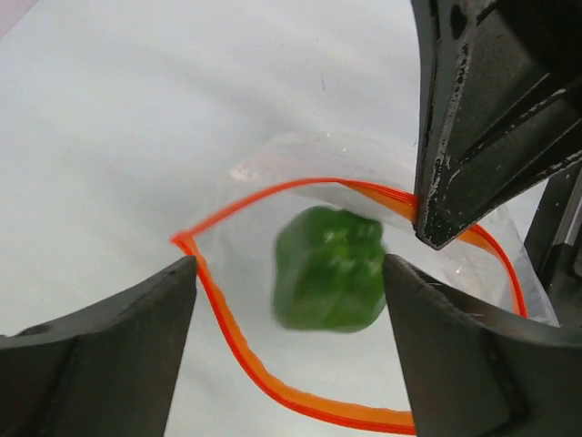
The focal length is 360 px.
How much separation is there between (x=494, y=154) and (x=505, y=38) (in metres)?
0.037

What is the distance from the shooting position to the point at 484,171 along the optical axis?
0.127 m

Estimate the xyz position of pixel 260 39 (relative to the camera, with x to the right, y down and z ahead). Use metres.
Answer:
(-0.045, -0.242, 0.470)

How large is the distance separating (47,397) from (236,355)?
32.6 centimetres

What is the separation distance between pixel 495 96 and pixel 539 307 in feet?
1.211

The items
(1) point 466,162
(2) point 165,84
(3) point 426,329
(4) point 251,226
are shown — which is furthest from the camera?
(2) point 165,84

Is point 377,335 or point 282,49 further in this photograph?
point 282,49

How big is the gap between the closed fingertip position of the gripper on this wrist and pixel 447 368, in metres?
0.075

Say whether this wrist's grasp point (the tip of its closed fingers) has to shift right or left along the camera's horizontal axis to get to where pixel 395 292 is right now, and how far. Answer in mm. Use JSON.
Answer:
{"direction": "right", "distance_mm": 40}

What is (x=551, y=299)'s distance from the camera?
1.284ft

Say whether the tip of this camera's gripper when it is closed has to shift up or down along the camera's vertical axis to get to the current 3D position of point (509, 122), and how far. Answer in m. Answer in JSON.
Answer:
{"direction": "up", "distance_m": 0.051}

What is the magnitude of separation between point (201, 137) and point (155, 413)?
1.214ft

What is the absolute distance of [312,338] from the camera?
37.5 cm

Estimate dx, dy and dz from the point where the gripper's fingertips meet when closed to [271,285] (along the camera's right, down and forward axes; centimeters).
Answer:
(-2.3, 5.2, 23.8)

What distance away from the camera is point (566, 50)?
109 millimetres

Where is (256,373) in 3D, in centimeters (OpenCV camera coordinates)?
(-3.8, 15.6, 36.3)

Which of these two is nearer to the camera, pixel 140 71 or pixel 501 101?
pixel 501 101

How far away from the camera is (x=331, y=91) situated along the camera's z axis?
453mm

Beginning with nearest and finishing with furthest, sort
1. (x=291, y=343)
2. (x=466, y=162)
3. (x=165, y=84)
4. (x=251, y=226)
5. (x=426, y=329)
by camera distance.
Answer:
(x=426, y=329) → (x=466, y=162) → (x=291, y=343) → (x=251, y=226) → (x=165, y=84)

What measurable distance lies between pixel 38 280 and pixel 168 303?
0.357m

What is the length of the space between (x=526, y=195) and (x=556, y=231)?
0.182 feet

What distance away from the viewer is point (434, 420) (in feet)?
0.322

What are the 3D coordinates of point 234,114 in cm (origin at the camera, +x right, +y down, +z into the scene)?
(-7.4, -13.3, 44.1)

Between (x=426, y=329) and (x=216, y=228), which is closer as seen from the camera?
(x=426, y=329)

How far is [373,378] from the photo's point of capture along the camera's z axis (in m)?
0.367

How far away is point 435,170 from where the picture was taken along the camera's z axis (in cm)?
12.9

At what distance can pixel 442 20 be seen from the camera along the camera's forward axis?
0.364ft
